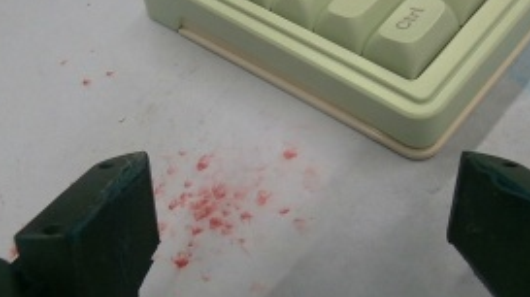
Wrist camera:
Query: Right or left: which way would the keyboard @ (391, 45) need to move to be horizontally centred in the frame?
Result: left
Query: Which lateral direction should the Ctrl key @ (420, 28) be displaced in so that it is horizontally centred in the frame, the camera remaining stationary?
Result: left
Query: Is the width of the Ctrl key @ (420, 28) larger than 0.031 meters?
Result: no
